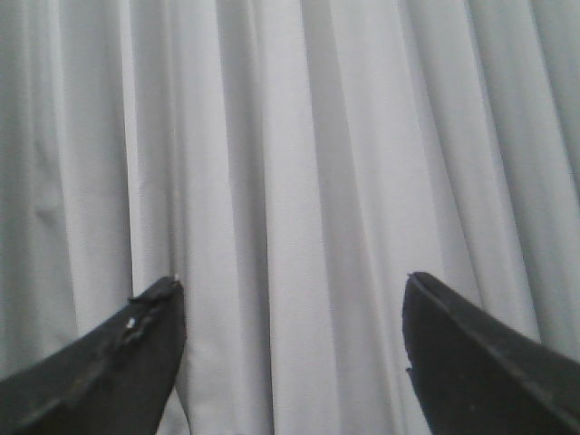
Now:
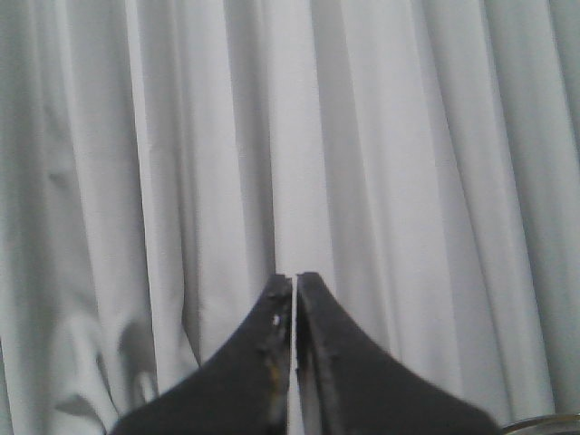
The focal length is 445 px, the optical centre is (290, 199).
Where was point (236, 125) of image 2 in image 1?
[230, 161]
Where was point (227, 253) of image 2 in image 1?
[218, 293]
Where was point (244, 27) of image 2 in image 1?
[240, 64]
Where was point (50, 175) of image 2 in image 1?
[37, 211]
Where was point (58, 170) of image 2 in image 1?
[45, 206]
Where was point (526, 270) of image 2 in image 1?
[531, 313]
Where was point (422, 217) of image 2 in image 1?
[421, 257]
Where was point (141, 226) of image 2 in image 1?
[129, 264]
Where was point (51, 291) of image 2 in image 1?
[31, 333]
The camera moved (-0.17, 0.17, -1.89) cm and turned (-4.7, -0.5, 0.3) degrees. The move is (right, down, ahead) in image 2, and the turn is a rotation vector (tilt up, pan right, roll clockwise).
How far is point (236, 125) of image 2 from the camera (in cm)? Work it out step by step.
In image 1: (230, 161)
Lens distortion: small
Without the rotation = (230, 161) rotated by (4.7, 0.5, -0.3) degrees = (233, 124)
Shift in x = 233 − 236 = -3 px, too small to triangulate
Depth ≈ 62.3 cm
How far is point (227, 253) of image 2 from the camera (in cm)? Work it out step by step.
In image 1: (218, 293)
Lens distortion: small
Without the rotation = (218, 293) rotated by (4.7, 0.5, -0.3) degrees = (223, 256)
Shift in x = 223 − 227 = -4 px, too small to triangulate
Depth ≈ 62.2 cm
